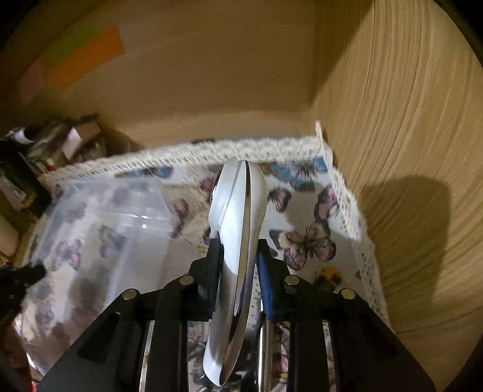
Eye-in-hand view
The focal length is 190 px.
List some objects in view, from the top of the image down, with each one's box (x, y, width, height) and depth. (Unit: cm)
- white butterfly tablecloth: [18, 156, 369, 234]; 21.0 cm
- clear plastic container: [32, 178, 142, 145]; 21.3 cm

